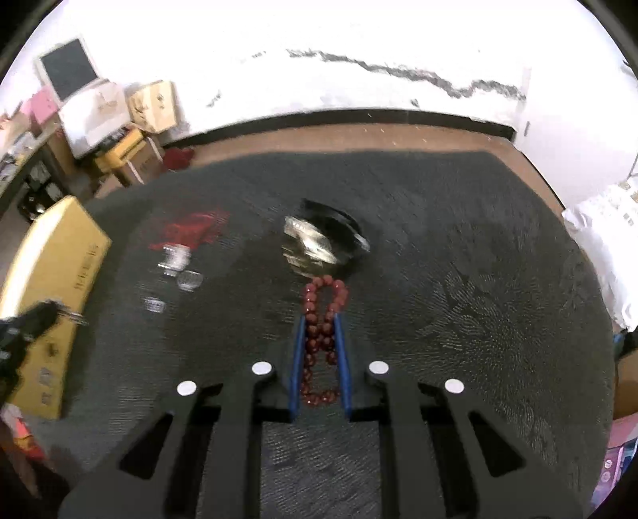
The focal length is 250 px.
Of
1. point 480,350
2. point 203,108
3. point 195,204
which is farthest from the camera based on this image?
point 203,108

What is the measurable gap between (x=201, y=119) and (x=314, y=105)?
74.5 centimetres

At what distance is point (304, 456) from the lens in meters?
0.129

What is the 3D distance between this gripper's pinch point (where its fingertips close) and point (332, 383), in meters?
0.058

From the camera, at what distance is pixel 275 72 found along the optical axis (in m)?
1.045

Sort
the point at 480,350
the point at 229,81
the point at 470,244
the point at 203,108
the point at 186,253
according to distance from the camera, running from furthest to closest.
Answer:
the point at 203,108 → the point at 229,81 → the point at 186,253 → the point at 470,244 → the point at 480,350

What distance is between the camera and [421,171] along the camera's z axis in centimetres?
28.5

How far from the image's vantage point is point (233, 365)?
0.563ft

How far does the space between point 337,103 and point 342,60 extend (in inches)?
11.02

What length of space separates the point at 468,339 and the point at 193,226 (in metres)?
0.314

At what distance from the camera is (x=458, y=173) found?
0.279 metres

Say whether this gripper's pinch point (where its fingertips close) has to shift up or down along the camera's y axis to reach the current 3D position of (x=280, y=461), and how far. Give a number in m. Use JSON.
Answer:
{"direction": "down", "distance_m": 0.102}

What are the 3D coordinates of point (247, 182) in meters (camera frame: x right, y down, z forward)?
(-0.098, -0.107, 0.307)

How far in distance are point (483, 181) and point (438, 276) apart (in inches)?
7.29

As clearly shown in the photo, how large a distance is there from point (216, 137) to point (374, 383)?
172.8 centimetres

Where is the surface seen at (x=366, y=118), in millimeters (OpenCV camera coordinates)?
(273, -858, 1265)

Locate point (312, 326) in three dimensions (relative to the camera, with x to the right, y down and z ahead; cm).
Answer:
(-0.4, 3.2, 11.9)

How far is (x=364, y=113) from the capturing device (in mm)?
1240

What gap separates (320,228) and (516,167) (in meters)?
1.461

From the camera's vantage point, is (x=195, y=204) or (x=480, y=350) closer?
(x=480, y=350)

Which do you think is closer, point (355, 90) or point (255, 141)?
point (355, 90)

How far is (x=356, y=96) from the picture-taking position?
3.799 feet

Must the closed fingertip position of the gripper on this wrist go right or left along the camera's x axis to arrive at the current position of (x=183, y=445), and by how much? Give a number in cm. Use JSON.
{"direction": "left", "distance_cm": 3.5}

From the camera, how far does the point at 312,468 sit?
12.3 cm

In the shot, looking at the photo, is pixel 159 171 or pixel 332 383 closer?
pixel 332 383

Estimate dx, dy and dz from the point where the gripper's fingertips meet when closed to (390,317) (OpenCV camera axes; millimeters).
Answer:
(54, 7, 53)

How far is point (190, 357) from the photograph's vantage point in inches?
6.99
